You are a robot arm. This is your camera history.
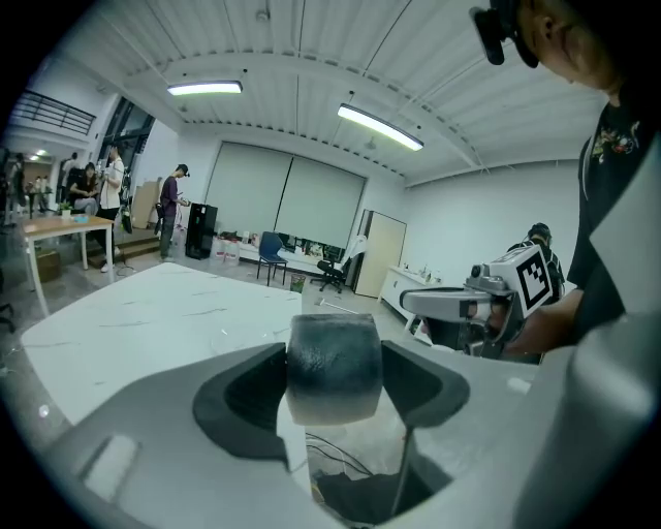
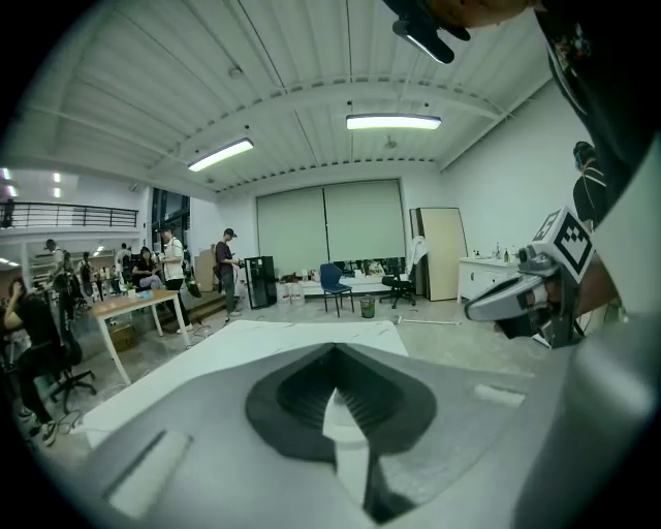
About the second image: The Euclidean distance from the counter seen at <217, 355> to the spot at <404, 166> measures 4.04 m.
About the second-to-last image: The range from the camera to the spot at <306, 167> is 3.17 m.
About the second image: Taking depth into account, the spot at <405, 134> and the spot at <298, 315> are 3.61 m apart.
